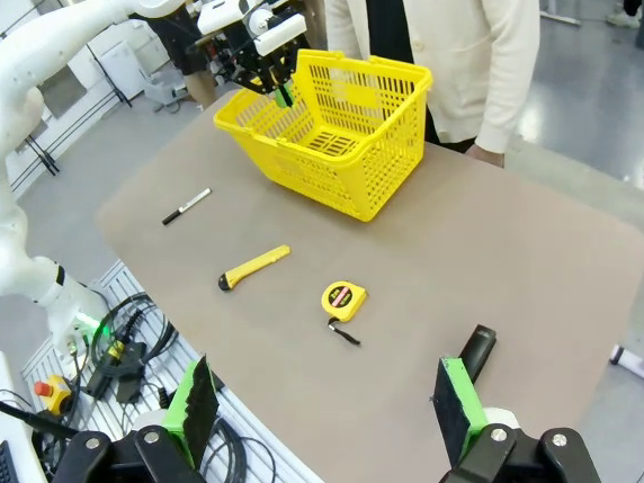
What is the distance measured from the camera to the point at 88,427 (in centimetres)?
80.0

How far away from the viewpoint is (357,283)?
0.657 m

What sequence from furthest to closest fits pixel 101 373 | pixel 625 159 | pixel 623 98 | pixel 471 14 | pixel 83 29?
pixel 623 98
pixel 625 159
pixel 101 373
pixel 471 14
pixel 83 29

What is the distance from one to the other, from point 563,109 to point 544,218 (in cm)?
183.6

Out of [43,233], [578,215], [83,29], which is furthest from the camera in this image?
[43,233]

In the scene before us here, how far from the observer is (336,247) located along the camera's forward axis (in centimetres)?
71.2

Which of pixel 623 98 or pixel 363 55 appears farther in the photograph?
pixel 623 98

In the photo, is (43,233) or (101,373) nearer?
(101,373)

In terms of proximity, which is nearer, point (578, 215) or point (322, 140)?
point (578, 215)

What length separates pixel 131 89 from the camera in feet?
12.958

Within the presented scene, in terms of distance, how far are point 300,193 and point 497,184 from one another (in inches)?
14.67

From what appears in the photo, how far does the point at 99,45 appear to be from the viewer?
3555 millimetres

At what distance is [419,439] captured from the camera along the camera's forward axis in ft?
1.579

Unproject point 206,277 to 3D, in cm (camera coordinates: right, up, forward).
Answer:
(-22.2, -6.9, 76.5)

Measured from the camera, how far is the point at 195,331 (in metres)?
0.696

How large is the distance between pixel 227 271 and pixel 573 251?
1.948 feet

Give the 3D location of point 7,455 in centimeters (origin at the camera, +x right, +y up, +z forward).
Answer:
(-79.4, -54.2, 70.6)

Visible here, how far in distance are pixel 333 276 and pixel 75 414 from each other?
739 mm

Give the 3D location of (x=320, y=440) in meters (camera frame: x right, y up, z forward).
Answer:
(-0.002, -0.275, 0.520)

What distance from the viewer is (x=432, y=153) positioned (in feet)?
2.535

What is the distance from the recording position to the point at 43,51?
1.617 feet

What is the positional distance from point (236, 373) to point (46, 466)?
64.6 cm

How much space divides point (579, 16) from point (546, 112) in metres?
1.495
